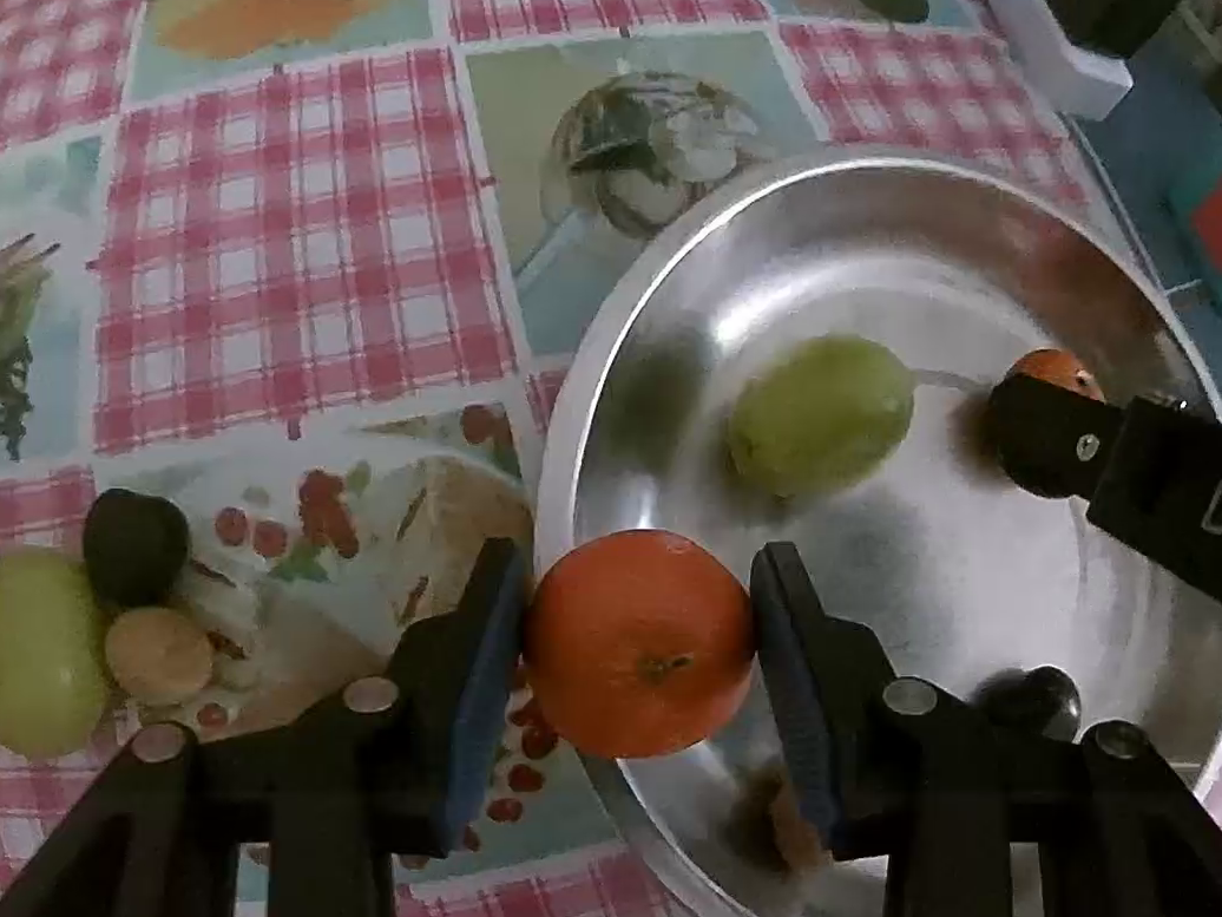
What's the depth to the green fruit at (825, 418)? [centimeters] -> 16.5 centimeters
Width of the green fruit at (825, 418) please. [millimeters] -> 35 millimeters
